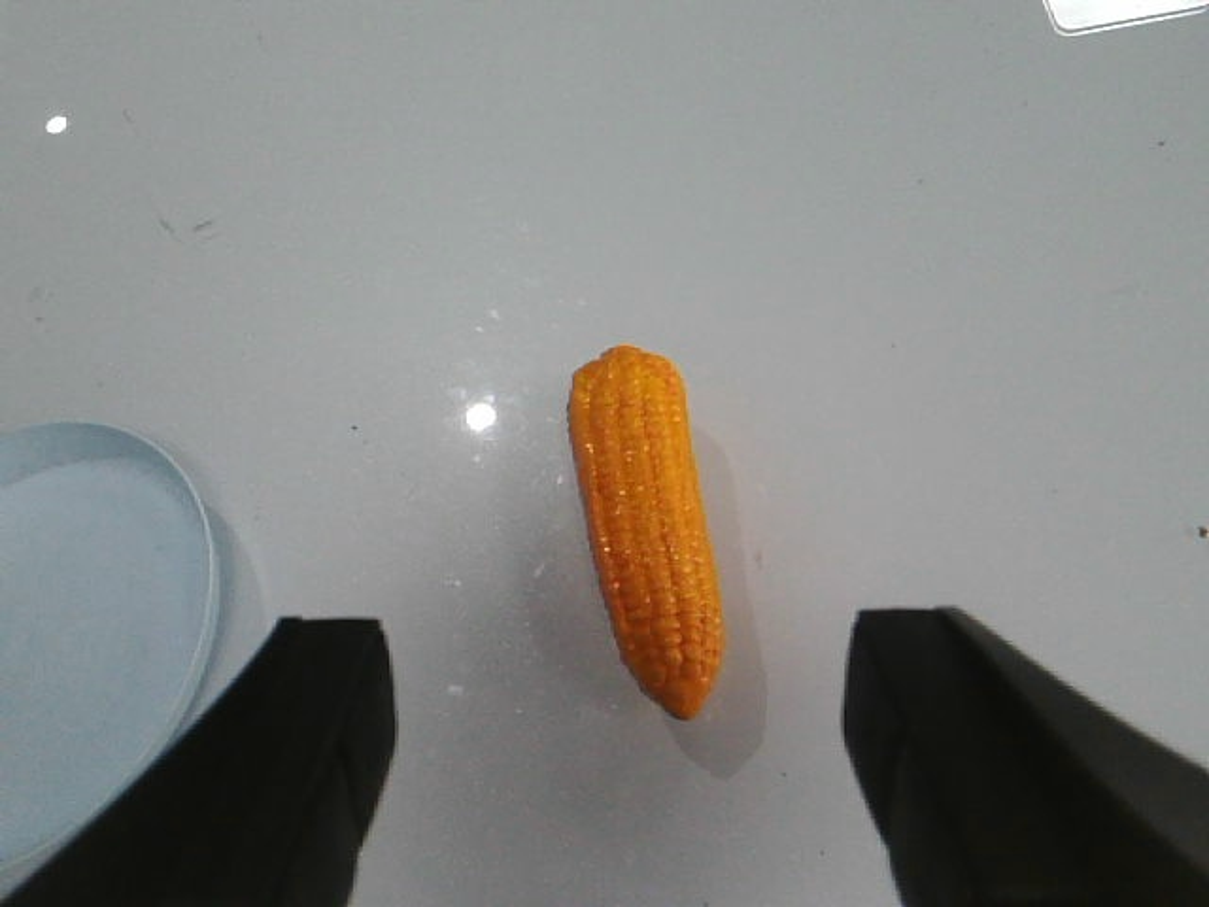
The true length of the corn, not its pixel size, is thirteen centimetres.
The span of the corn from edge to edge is four centimetres.
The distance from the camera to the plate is forty centimetres.
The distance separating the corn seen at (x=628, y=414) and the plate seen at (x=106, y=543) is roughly twenty-four centimetres.
